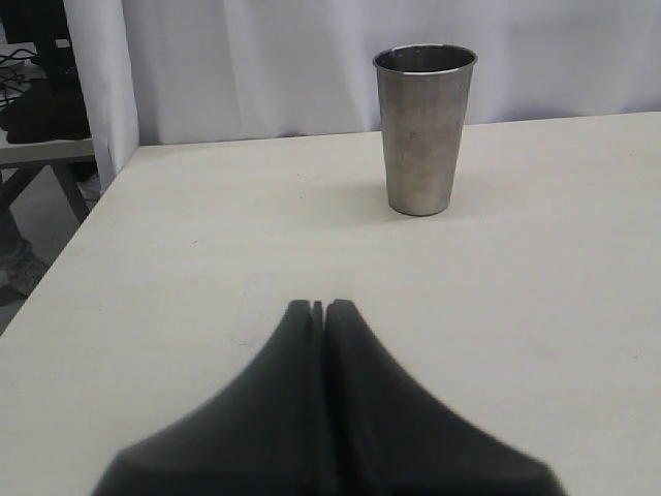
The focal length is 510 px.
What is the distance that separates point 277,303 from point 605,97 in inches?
21.00

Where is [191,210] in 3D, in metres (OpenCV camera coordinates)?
(-0.148, -0.016, 0.549)

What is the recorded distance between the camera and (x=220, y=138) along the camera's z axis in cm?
69.9

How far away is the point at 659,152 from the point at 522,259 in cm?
27.2

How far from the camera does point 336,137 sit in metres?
0.680

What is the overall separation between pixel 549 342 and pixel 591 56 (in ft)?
1.471

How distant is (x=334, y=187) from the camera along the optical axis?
56.7 cm

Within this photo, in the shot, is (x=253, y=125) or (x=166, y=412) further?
(x=253, y=125)

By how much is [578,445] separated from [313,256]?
249 mm

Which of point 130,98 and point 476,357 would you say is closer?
point 476,357

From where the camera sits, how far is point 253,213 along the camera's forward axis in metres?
0.532

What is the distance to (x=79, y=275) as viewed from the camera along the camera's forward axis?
1.526ft

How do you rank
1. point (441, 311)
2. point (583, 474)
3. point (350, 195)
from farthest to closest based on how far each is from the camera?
point (350, 195), point (441, 311), point (583, 474)

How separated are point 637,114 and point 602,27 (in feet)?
0.409

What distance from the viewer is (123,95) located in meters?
0.646

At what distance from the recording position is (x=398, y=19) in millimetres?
617

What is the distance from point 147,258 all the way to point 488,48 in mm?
474

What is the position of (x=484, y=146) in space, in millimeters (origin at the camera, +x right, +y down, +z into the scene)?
(191, -96, 623)

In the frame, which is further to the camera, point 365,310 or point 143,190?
point 143,190

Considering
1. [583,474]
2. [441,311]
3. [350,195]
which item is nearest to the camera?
[583,474]

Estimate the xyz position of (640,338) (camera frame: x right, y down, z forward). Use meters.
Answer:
(0.213, 0.077, 0.350)

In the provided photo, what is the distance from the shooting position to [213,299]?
0.421m

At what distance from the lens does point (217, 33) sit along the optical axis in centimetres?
62.4
